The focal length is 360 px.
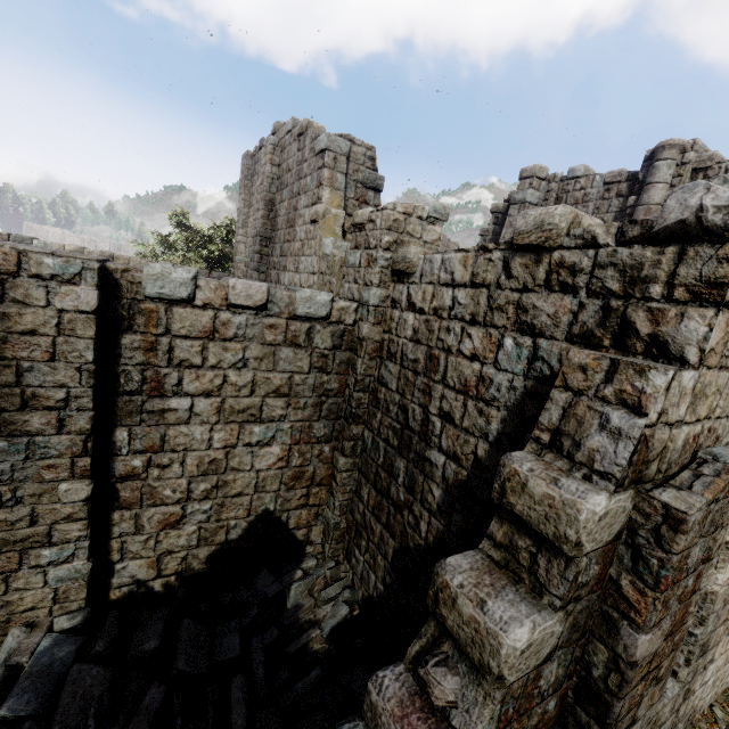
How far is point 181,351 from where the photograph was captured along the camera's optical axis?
5.61 metres

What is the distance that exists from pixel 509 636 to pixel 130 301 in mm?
5732

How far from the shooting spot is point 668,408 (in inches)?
107

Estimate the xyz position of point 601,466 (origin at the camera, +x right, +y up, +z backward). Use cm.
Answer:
(177, -76, -272)

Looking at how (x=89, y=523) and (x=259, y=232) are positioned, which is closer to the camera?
(x=89, y=523)

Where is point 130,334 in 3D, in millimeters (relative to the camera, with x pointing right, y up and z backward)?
(-3359, 433, -5230)

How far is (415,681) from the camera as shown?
299 cm

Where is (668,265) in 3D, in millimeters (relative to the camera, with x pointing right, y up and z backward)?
(2516, 817, -3021)

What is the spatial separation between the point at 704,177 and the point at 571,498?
41.8 feet

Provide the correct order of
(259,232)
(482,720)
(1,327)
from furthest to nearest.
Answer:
(259,232), (1,327), (482,720)

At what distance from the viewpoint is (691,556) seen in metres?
2.87

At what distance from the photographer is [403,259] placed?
625 centimetres

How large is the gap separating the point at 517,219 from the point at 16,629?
8.44 metres

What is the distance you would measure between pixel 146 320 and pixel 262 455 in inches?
118

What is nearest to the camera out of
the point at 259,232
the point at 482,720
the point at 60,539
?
the point at 482,720

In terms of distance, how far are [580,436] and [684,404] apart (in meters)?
0.82

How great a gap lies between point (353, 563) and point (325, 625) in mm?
1154

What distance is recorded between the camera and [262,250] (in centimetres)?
1429

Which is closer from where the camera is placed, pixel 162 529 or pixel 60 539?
pixel 60 539

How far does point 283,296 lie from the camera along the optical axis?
6156mm

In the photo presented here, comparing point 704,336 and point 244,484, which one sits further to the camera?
point 244,484

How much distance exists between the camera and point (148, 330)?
533 cm

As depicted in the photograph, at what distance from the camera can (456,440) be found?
198 inches
